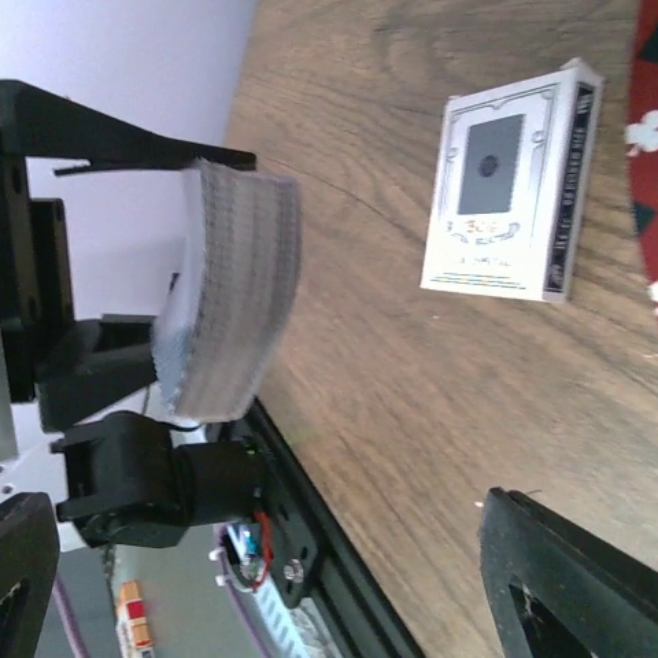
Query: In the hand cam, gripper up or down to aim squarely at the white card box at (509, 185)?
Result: up
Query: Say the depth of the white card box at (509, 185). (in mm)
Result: 221 millimeters
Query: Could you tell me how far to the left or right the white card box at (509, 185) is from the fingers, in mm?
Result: right by 100 millimeters
